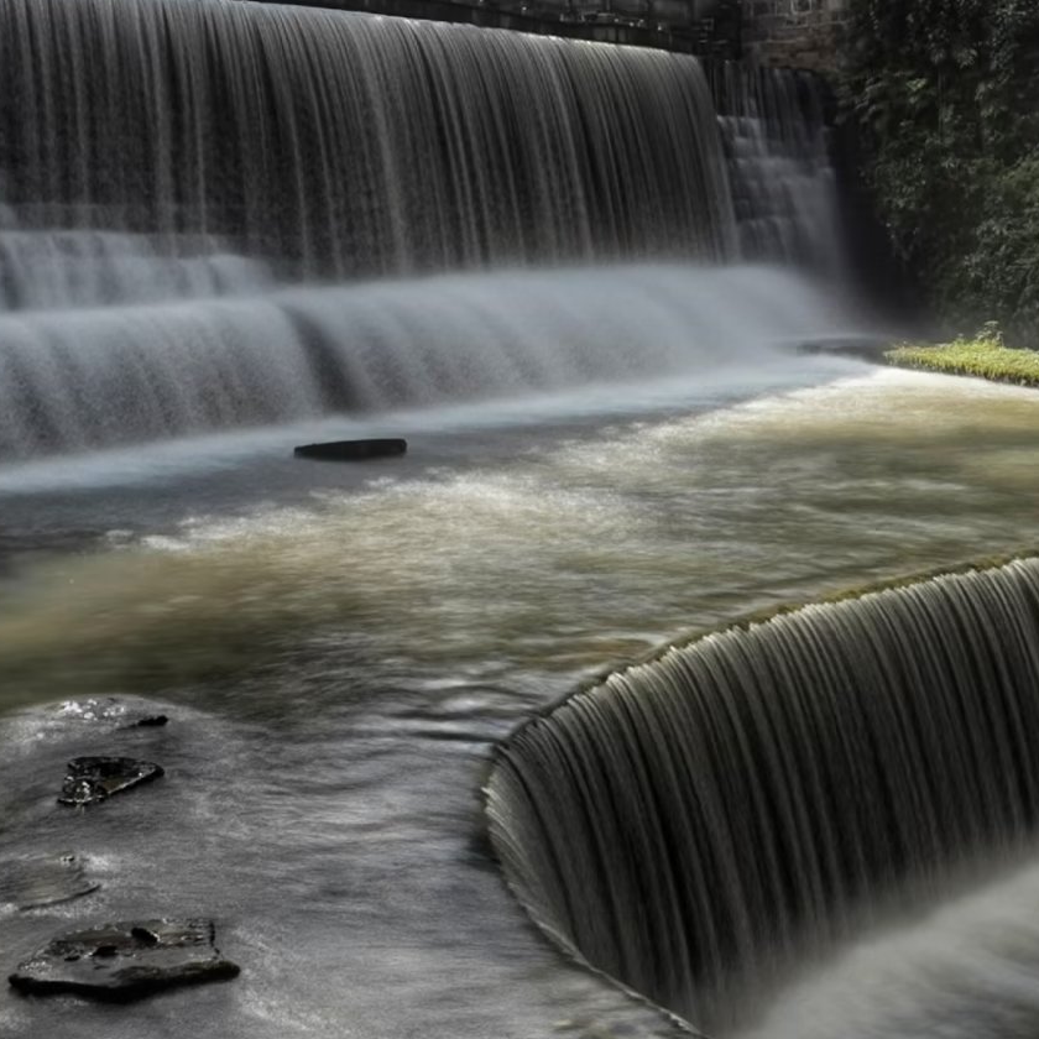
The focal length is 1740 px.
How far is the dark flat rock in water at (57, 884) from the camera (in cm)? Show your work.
Opposite edges: (2, 898), (88, 864)
Actual span: about 23.5 cm
Span in the image = sqrt((88 - 2)^2 + (898 - 864)^2) = 92 px
Depth = focal length * actual span / span in the image = 1740 * 23.5 / 92 = 444.5 cm
